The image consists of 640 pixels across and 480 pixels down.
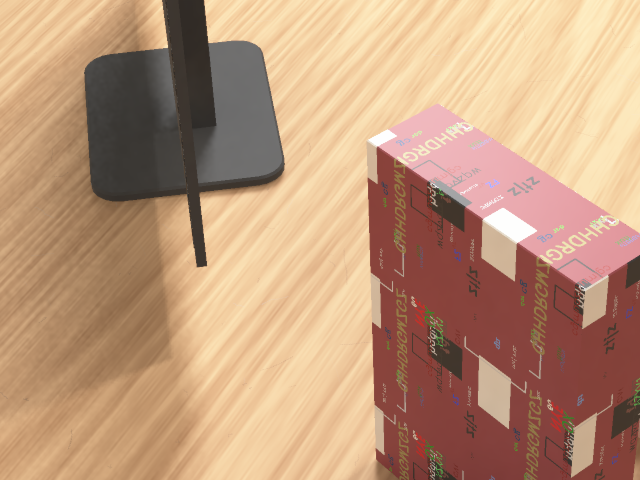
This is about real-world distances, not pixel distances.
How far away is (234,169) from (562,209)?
547 mm

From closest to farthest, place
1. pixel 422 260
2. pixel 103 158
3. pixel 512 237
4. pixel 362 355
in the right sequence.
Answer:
pixel 512 237
pixel 422 260
pixel 362 355
pixel 103 158

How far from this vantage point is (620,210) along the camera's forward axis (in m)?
1.47

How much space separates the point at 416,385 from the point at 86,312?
0.34 m

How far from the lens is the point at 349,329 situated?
136.9cm

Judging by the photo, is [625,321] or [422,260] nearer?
[625,321]

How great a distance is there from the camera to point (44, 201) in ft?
4.95

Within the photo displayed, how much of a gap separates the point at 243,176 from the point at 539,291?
55.2 centimetres

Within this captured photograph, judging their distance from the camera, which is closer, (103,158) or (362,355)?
(362,355)

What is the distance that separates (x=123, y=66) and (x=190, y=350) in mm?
391

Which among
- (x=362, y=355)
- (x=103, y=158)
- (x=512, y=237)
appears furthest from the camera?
(x=103, y=158)

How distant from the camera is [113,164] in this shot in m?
1.53

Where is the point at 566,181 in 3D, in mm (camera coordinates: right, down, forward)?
(212, -50, 1501)

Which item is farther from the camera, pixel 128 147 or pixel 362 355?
pixel 128 147

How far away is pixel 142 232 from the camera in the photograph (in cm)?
147.1

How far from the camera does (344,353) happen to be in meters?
1.35

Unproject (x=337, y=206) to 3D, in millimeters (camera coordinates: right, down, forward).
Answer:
(15, -29, 1487)

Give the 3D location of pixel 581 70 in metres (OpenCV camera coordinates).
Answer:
(0.244, -0.158, 1.627)

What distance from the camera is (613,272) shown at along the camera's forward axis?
0.97m

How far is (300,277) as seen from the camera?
4.654ft

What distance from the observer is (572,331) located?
0.99 meters

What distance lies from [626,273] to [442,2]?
79.0 cm

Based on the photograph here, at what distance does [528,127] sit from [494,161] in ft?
1.70
